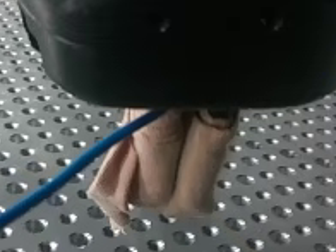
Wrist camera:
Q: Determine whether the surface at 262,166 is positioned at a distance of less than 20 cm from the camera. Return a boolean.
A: False
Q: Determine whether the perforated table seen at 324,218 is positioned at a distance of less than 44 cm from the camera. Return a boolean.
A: True
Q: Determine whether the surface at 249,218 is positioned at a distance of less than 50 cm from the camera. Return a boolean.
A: True
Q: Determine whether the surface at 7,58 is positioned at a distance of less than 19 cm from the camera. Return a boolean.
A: False
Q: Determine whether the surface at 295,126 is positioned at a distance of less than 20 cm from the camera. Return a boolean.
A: False
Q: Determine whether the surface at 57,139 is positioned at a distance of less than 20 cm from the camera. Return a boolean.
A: False
